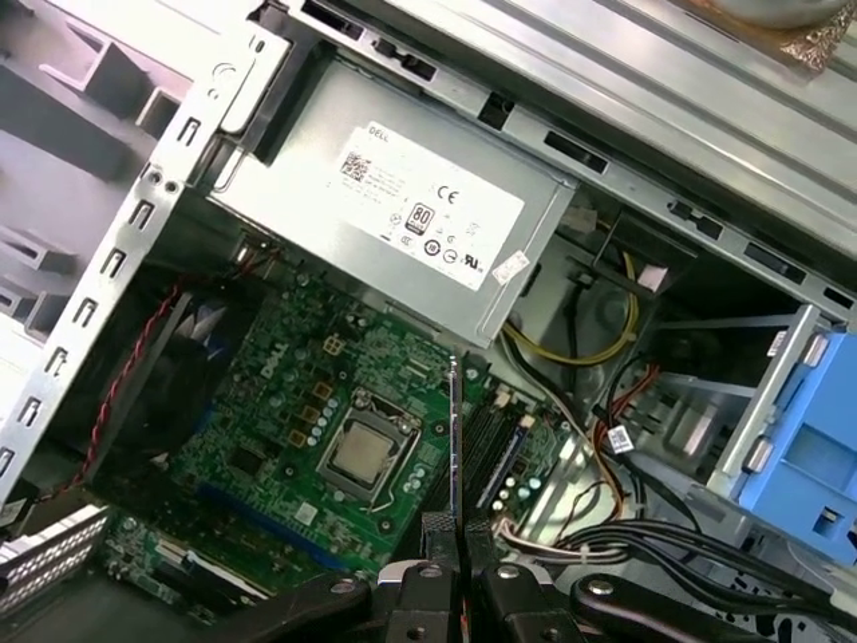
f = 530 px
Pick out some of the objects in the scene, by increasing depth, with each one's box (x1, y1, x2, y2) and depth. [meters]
- silver CPU processor: [209, 62, 576, 347], 0.221 m
- black cooling fan: [48, 283, 260, 463], 0.252 m
- black cable bundle: [562, 520, 857, 631], 0.294 m
- yellow cable: [503, 252, 639, 367], 0.319 m
- black RAM module: [391, 399, 526, 560], 0.353 m
- silver CPU processor: [316, 409, 418, 504], 0.355 m
- green motherboard: [100, 272, 562, 597], 0.359 m
- gray plastic panel: [0, 3, 154, 340], 0.373 m

